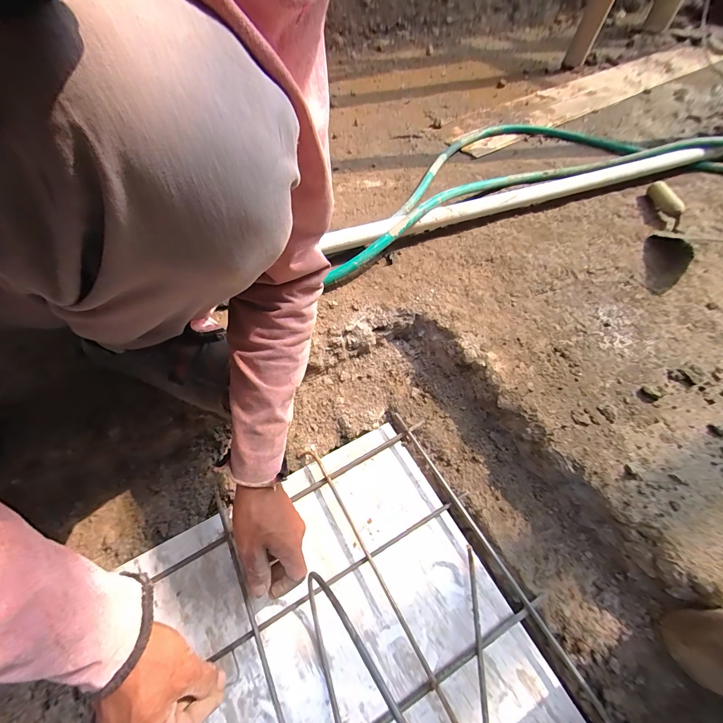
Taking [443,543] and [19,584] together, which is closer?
[19,584]

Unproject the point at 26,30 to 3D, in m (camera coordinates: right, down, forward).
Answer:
(-0.099, -0.097, 0.096)

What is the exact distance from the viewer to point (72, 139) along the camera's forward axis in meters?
0.100

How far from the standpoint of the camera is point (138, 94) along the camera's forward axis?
102 millimetres

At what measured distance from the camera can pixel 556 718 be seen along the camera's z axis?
0.318m

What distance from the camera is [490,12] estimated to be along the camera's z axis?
1.649 m

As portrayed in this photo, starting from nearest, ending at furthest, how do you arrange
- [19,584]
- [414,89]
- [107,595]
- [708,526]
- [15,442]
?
[19,584]
[107,595]
[708,526]
[15,442]
[414,89]

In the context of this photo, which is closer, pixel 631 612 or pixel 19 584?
pixel 19 584

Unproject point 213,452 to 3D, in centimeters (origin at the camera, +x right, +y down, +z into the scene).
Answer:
(-21.3, 13.2, 47.2)

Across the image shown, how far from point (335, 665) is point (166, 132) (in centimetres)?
45.6

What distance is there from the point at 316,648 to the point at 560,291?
0.596m

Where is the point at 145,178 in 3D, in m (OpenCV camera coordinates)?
(-0.074, -0.063, 0.112)

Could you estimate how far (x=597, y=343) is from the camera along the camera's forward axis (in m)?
0.474

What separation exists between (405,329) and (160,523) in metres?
0.445

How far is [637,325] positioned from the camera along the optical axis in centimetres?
49.5

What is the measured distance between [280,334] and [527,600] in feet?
1.280

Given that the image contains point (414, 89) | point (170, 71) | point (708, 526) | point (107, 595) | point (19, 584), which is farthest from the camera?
point (414, 89)

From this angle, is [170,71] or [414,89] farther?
[414,89]

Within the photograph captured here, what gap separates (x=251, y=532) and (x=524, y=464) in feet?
1.162

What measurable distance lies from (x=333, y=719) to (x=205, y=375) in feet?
1.241

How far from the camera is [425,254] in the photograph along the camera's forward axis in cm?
60.3

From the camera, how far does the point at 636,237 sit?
61.0 centimetres

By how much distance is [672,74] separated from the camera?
114.6 cm
